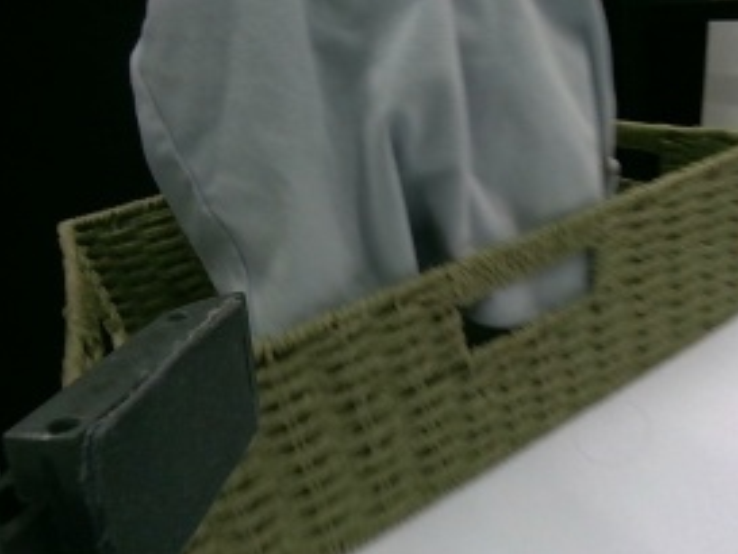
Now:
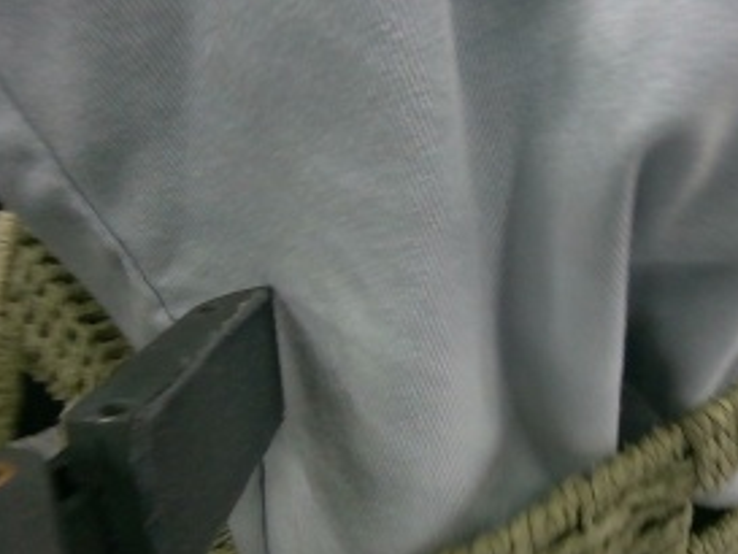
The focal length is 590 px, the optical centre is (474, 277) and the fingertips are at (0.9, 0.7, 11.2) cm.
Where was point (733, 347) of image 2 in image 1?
[465, 213]
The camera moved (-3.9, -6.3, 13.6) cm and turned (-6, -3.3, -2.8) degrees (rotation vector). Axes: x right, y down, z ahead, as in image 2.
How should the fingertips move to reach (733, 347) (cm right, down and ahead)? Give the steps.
In image 1: (465, 213)
Lens distortion: small
With the camera's turn undone = (465, 213) rotated by (6, 3.3, 2.8) degrees = (504, 150)
Disparity in x = 504 - 733 = -229 px
Pixels from centre = 504 - 474 = 30 px
Depth = (focal length · move right - pixels from centre · move ahead) / disparity = (590 · (-3.9) - 30 · 13.6) / (-229) = (-2301 - 408) / (-229) = -2709 / (-229) = 11.8 cm
Right of the camera = (x - centre x) · depth / focal length = (733 - 474) · 11.8 / 590 = 5.2 cm
Down from the camera = (y - centre y) · depth / focal length = (347 - 277) · 11.8 / 590 = 1.4 cm
Offset = (right, down, depth) - fingertips = (5.2, 1.4, 11.8) - (0.9, 0.7, 11.2) = (4.3, 0.7, 0.6) cm
If I closed now, would that point be between the fingertips? maybe
